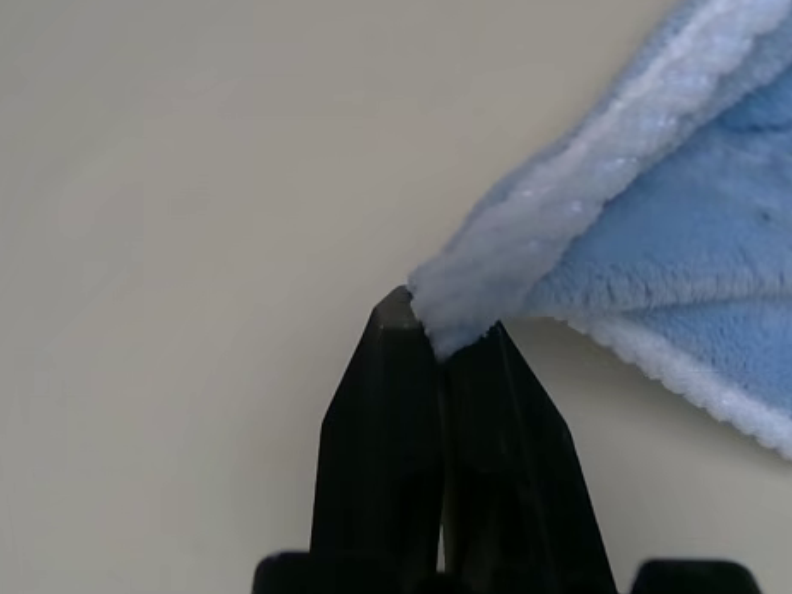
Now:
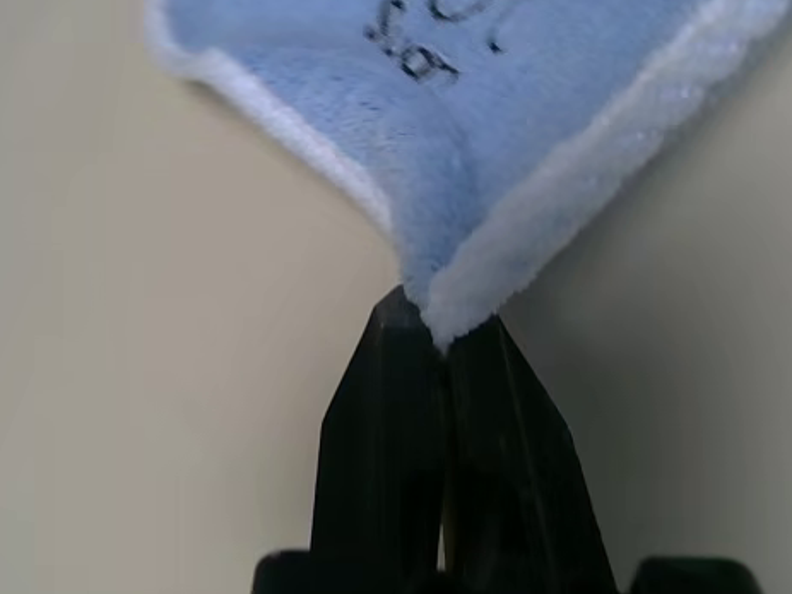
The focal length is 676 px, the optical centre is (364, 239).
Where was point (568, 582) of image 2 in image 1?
on the gripper
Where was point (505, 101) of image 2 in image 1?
hidden
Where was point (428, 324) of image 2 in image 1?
on the gripper
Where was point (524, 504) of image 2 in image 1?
on the gripper
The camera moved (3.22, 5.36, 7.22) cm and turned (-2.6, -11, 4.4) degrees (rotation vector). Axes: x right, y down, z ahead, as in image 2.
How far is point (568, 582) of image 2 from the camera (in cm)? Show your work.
Same point in image 1: it moves with the camera, so can't triangulate
Depth: about 6.3 cm
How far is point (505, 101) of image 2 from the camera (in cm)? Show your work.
Same point in image 1: hidden, so can't triangulate
Depth: about 13.3 cm
